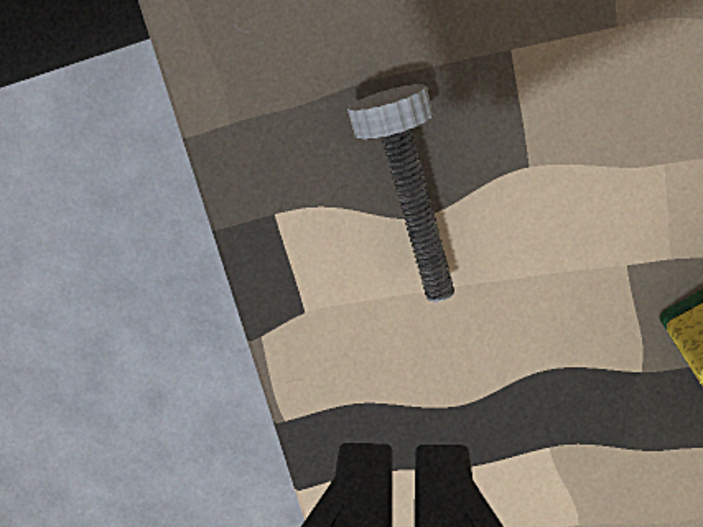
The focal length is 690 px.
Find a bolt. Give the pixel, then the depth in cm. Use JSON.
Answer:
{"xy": [391, 122], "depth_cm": 19.2}

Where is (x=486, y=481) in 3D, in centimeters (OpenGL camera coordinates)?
(5.4, -8.6, -27.1)

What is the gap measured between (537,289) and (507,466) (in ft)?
0.255

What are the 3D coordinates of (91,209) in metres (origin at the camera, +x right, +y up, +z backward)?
(-0.331, 0.068, -0.894)

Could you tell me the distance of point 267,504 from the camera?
1.077 meters

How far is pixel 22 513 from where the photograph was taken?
1.122m

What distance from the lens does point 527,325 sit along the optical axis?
0.241 meters

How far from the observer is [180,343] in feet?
3.173

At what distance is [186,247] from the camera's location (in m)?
0.906

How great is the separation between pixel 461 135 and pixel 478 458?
0.419 feet

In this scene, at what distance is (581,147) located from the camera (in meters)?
0.214

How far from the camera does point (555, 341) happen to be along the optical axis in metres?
0.243

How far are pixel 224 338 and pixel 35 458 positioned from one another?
1.250 feet

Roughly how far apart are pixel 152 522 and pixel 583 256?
1050 millimetres

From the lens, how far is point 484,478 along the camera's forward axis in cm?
27.0
